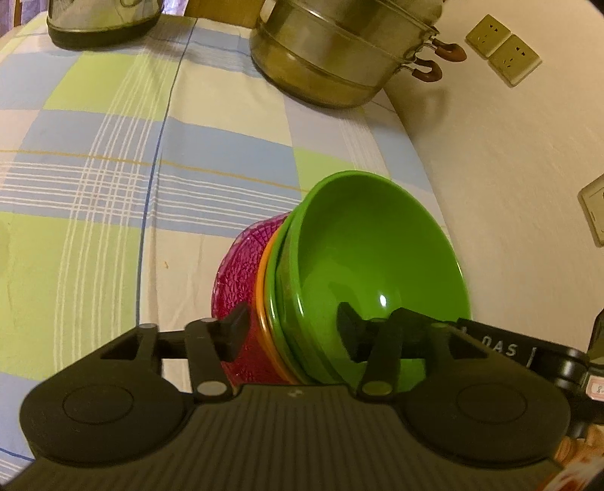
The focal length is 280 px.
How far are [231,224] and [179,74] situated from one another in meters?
0.255

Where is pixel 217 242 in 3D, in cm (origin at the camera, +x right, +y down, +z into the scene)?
(-7.3, 0.4, 26.0)

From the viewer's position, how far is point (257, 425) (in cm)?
4.9

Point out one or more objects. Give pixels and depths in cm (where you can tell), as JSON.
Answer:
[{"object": "checked tablecloth", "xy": [151, 151], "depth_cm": 26.8}, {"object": "ribbed magenta glass bowl", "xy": [242, 264]}]

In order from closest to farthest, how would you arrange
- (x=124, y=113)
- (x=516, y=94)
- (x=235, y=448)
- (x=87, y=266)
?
(x=235, y=448), (x=87, y=266), (x=124, y=113), (x=516, y=94)

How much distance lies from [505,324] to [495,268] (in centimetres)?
9.2

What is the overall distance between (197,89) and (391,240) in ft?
1.056

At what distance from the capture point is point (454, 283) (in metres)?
0.184

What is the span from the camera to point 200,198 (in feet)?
0.888

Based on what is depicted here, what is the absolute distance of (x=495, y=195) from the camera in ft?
1.229

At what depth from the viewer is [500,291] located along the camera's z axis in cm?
35.4

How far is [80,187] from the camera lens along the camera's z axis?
0.214 meters

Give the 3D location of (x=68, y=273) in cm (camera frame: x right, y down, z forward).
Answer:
(-19.2, 3.0, 18.2)

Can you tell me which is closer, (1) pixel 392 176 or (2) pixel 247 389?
(2) pixel 247 389

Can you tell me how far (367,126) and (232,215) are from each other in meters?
0.331

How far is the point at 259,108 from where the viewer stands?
0.370 m

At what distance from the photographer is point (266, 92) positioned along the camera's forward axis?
0.396 metres

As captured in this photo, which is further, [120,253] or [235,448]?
[120,253]
